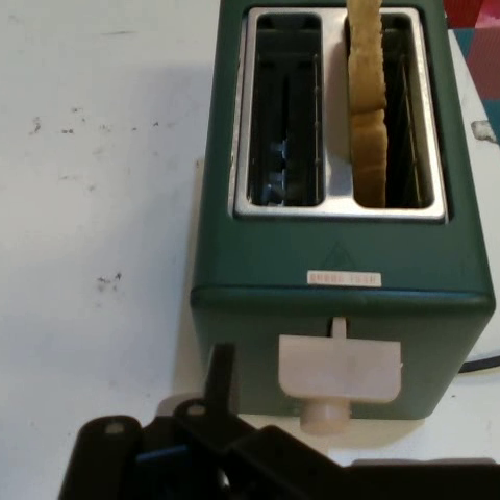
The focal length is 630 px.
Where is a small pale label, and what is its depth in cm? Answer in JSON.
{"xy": [344, 279], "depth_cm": 25.7}
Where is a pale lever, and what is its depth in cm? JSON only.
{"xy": [341, 367], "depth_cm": 26.2}
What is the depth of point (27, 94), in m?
0.553
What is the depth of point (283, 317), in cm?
26.1
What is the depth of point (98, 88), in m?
0.555
